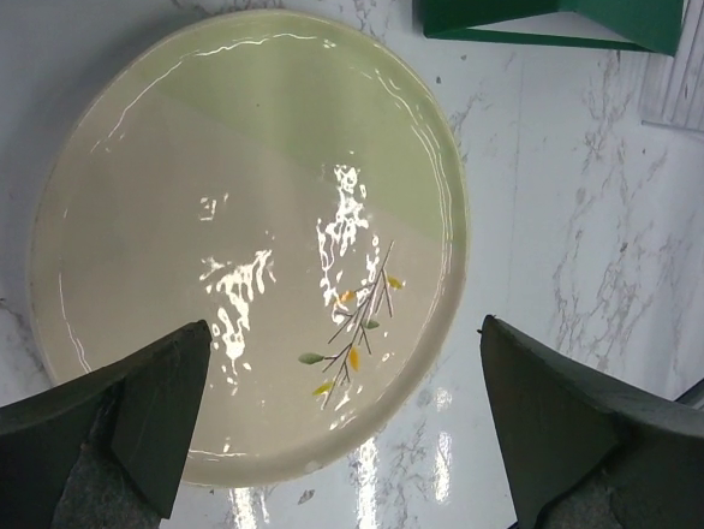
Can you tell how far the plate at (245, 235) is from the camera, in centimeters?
20.6

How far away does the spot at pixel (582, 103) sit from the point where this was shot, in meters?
0.332

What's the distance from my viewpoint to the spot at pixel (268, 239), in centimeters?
21.2

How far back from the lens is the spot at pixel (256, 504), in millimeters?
240

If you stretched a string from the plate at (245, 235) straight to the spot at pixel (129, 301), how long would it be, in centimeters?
5.4

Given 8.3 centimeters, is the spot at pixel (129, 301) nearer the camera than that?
No

